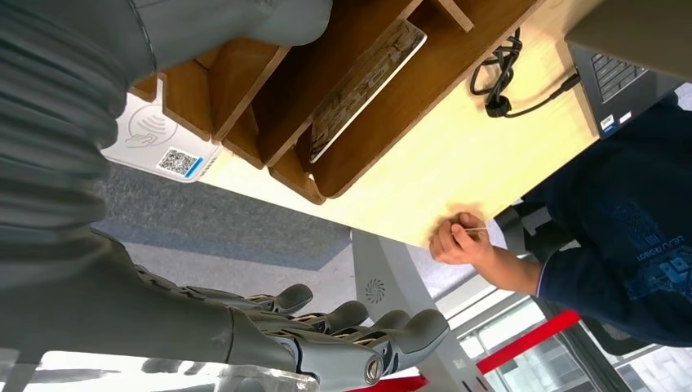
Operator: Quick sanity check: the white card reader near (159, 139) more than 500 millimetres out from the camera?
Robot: No.
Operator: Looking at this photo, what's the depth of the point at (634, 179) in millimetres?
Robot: Close to 618 millimetres.
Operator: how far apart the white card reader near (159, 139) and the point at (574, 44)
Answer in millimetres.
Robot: Somewhere around 353 millimetres.
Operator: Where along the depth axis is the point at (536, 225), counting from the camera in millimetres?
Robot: Depth: 1050 millimetres.
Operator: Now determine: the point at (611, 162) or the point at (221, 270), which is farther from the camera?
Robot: The point at (221, 270), by depth.
